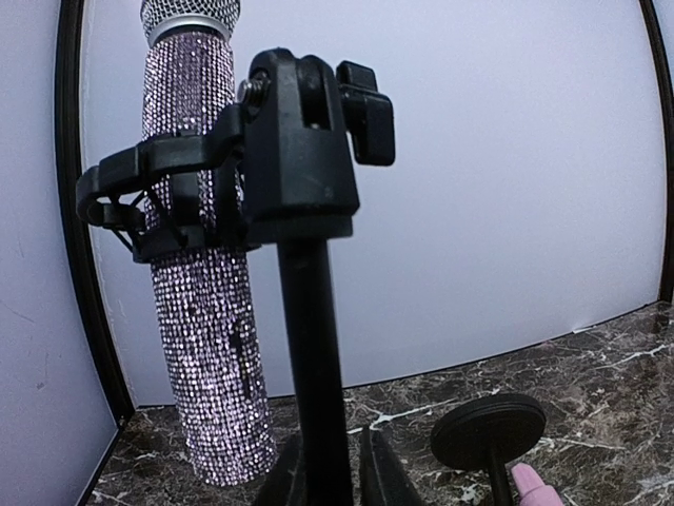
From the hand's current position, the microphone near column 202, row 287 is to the left.
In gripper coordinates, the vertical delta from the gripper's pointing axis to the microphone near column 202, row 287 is 27mm up.
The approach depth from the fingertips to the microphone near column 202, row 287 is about 43mm.
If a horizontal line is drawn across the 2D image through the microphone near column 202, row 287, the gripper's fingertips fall below it.
